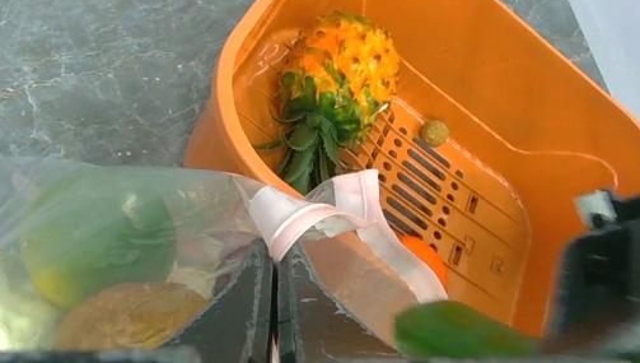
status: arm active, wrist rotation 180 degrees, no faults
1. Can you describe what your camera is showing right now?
I'm looking down at an orange basket with a slotted bottom, with a pineapple and a few smaller items in it. In front of it, my gripper is at a clear bag with a pale pink edge, and there are rounded green and brown items in the bag. The surface around them is grey with a marbled look.
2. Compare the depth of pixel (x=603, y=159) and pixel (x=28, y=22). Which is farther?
It's pixel (x=603, y=159).
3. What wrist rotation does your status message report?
180 degrees
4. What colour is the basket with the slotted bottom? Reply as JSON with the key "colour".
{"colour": "orange"}
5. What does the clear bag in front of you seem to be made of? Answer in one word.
Plastic
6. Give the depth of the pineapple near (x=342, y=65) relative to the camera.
0.432 metres.
